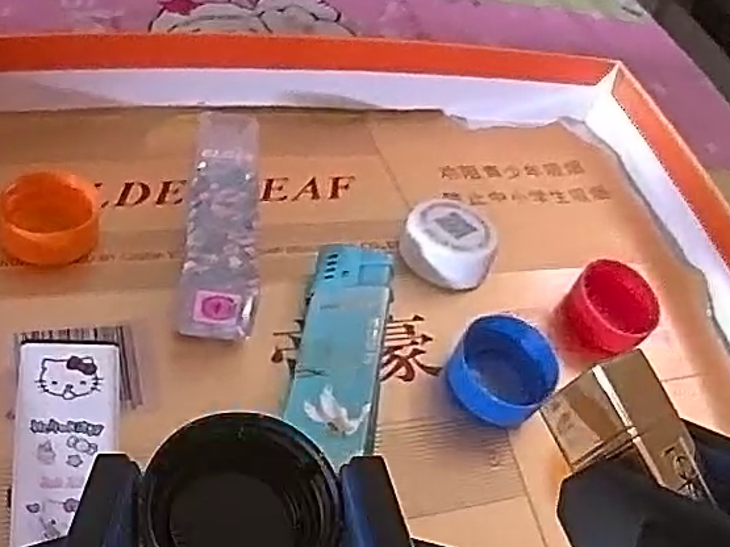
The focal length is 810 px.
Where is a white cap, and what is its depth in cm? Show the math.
Location: (449, 239)
Edges: (405, 222), (491, 265)
Apparent size = √((491 − 405)² + (265 − 222)²) = 96 px
Physical size ≈ 2.9 cm
Depth = focal length × physical size ÷ apparent size = 810 × 2.9 ÷ 96 = 24.5 cm
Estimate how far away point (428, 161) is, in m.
0.291
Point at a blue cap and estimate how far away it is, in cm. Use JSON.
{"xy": [501, 371], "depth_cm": 22.2}
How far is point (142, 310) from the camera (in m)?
0.221
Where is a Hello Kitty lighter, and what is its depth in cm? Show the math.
Location: (67, 408)
Edges: (14, 442), (116, 446)
Apparent size = √((116 − 14)² + (446 − 442)²) = 102 px
Physical size ≈ 2.4 cm
Depth = focal length × physical size ÷ apparent size = 810 × 2.4 ÷ 102 = 19.1 cm
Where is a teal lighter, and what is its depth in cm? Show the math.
Location: (337, 342)
Edges: (295, 349), (381, 360)
Apparent size = √((381 − 295)² + (360 − 349)²) = 87 px
Physical size ≈ 2.3 cm
Depth = focal length × physical size ÷ apparent size = 810 × 2.3 ÷ 87 = 21.4 cm
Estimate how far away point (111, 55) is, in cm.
26.4
